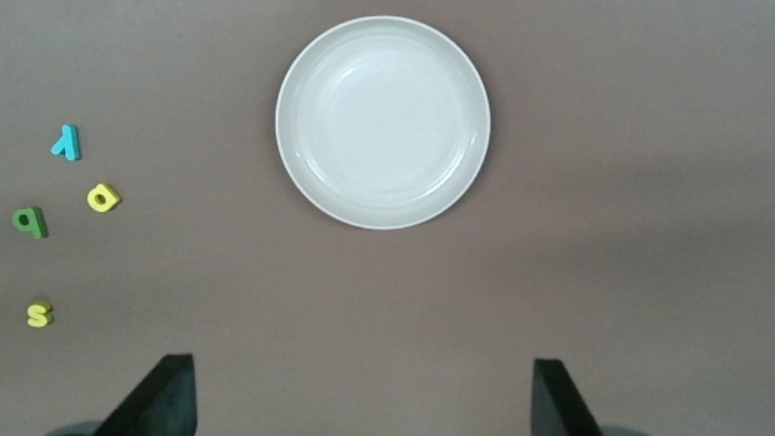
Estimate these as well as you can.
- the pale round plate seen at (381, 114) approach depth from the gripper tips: 39.7 cm
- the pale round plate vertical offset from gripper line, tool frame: up: 6.0 cm
